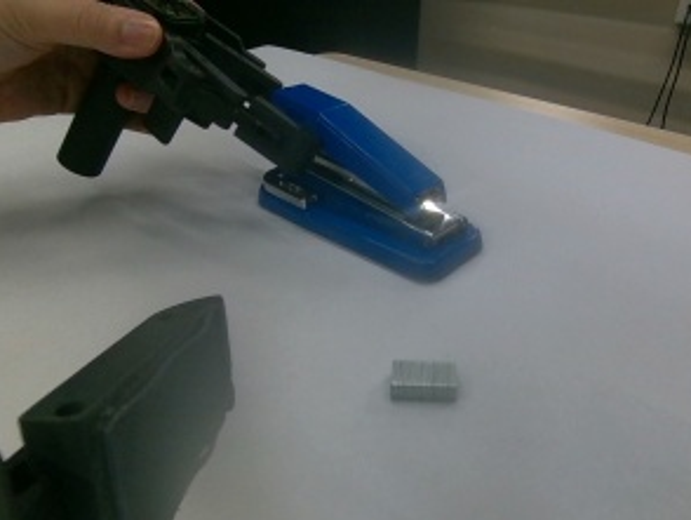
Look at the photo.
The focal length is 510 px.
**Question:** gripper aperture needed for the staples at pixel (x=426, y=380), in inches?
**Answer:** 0.6 in

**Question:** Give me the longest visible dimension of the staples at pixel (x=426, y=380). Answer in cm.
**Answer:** Looks like 2.5 cm.

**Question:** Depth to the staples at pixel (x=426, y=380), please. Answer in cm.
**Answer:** Somewhere near 18.5 cm.

